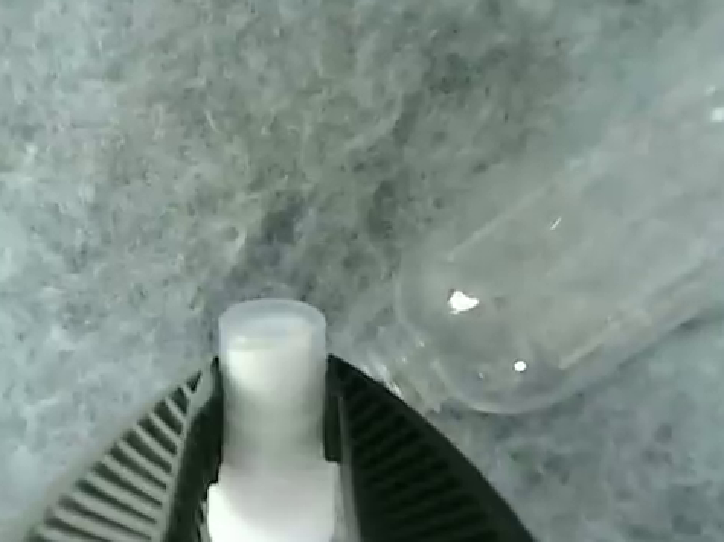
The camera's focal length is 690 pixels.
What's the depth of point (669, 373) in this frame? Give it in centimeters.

15.2 cm or so.

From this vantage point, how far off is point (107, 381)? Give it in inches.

6.0 in or so.

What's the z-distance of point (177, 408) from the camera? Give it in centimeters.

Approximately 11.2 cm.

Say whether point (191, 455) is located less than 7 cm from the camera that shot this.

No.

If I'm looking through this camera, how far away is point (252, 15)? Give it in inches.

5.6 in or so.

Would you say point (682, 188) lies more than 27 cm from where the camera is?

No.

